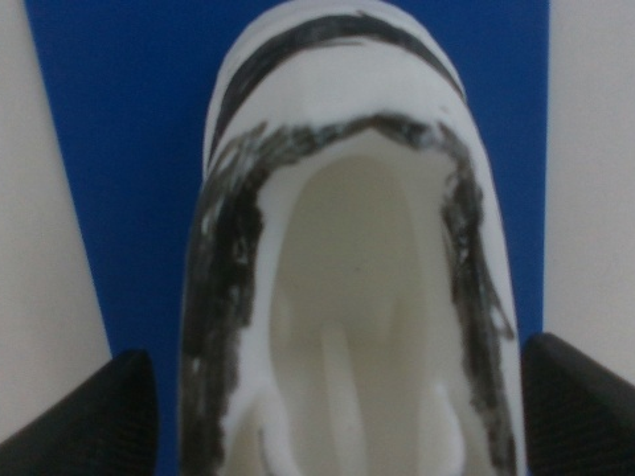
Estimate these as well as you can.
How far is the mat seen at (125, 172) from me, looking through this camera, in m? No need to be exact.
Its depth is about 0.14 metres.
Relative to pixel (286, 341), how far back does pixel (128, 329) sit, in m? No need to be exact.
Roughly 0.07 metres.
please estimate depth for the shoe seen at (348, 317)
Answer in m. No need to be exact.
Somewhere near 0.09 metres.
